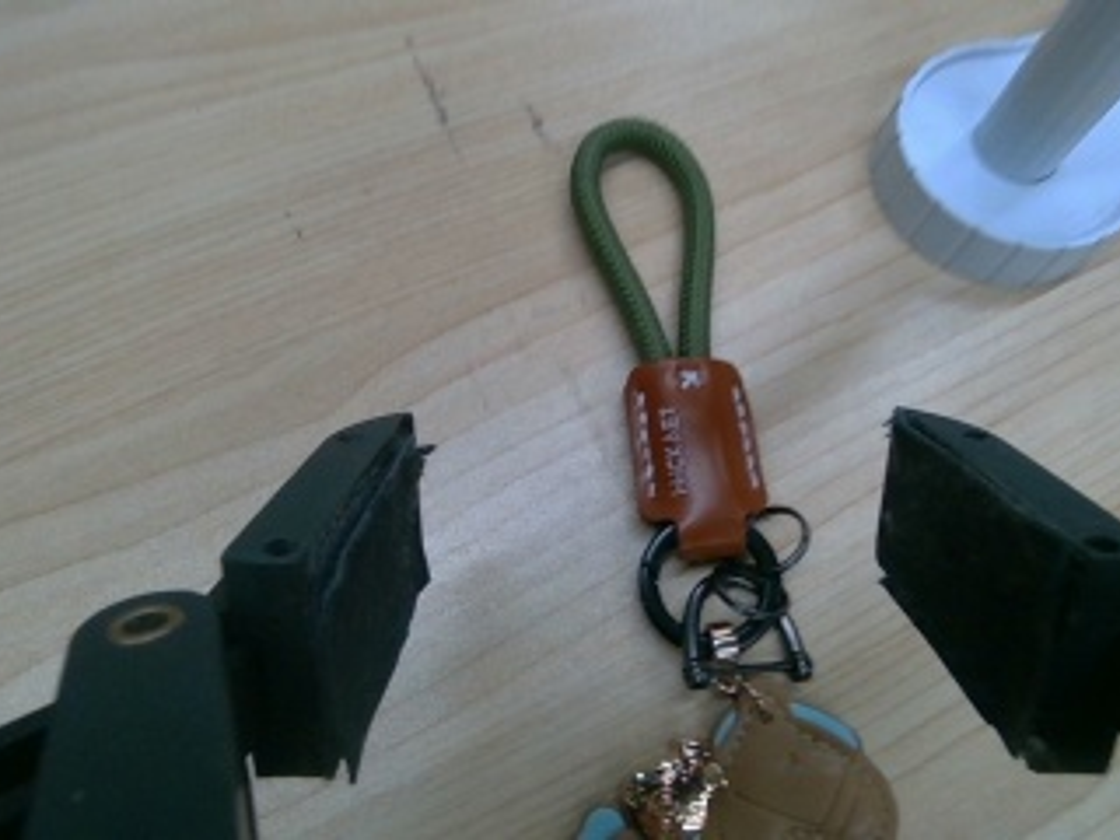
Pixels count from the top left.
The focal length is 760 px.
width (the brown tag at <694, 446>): 2.5 cm
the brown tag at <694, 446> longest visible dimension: 4.1 cm
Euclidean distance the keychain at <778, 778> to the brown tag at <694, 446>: 6.1 cm
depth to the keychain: 12.9 cm
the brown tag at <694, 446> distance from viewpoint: 15.2 cm
